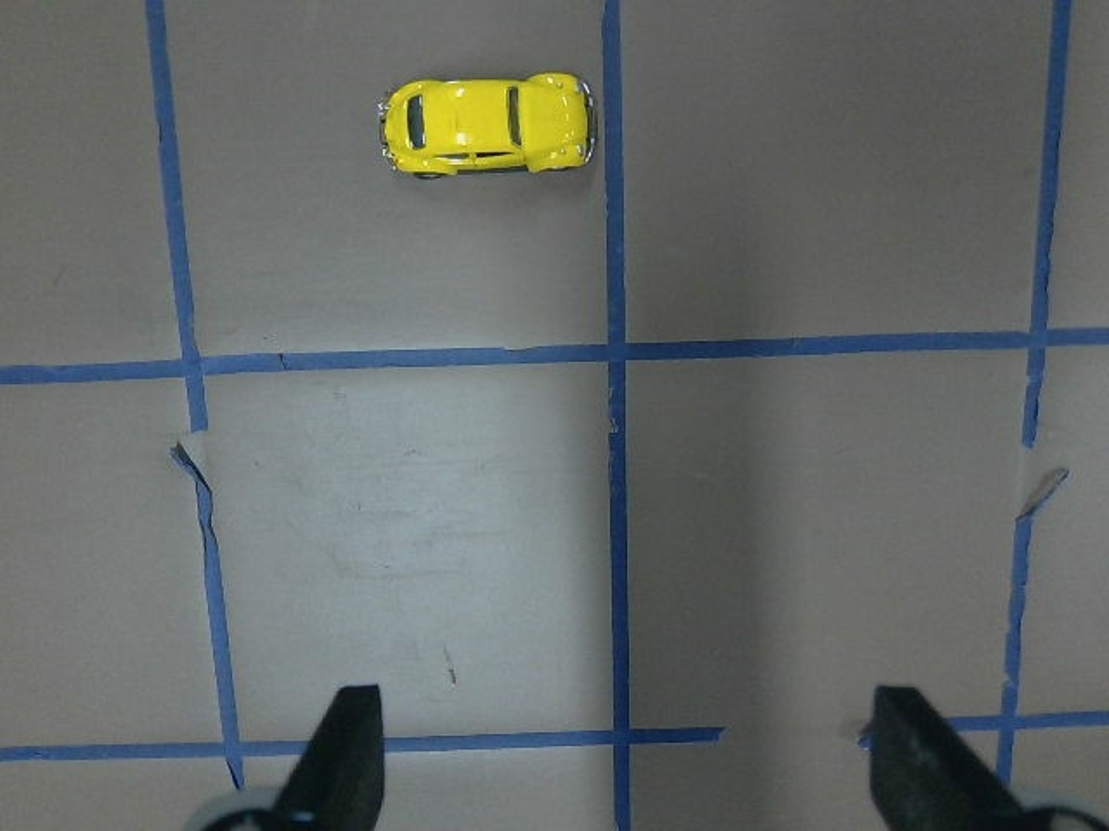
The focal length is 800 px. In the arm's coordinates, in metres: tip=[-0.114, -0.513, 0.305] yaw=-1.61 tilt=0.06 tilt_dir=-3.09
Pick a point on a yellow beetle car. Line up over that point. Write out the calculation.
Yellow beetle car: pixel (441, 128)
Spot straight below the gripper: (578, 430)
Error right in the image: about -0.070 m
Error up in the image: about 0.163 m
Image right, in the arm's axes = (cos(yaw), sin(yaw)) = (cos(-1.61), sin(-1.61)) = (-0.039, -0.999)
Image up, in the arm's axes = (-sin(yaw), cos(yaw)) = (0.999, -0.039)
Move = error right * image right + error up * image up = -0.070 * (-0.039, -0.999) + 0.163 * (0.999, -0.039) = (0.166, 0.064) m
Goal = tip + move = (-0.114, -0.513) + (0.166, 0.064) = (0.052, -0.449) m
Distance to move = sqrt(0.166^2 + 0.064^2) = 0.178 m
Lined up before the move (within 0.02 m)? 0.178 >= 0.02, so no
